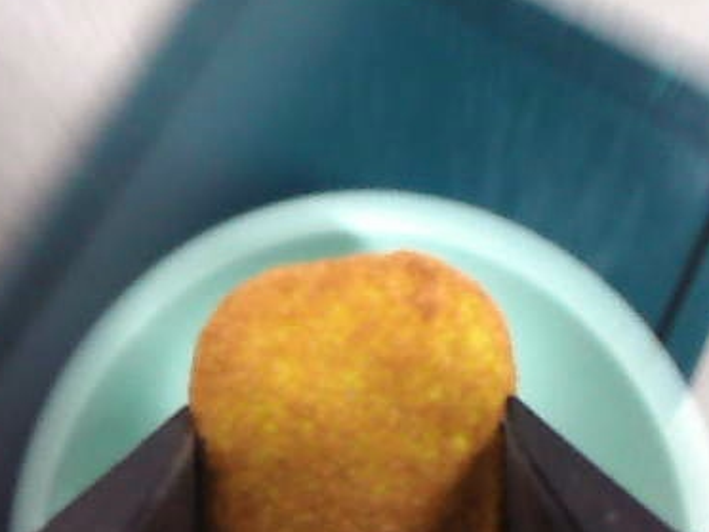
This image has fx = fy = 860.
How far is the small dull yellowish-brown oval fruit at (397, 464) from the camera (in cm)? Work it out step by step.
True size: about 3.7 cm
Opposite edges: (206, 464), (502, 464)
Size in the image = 502 - 206 = 296 px
Depth = focal length * true size / size in the image = 860 * 3.7 / 296 = 10.8 cm
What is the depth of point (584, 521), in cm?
8.7
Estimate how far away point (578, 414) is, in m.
0.176
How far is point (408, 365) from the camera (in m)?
0.108
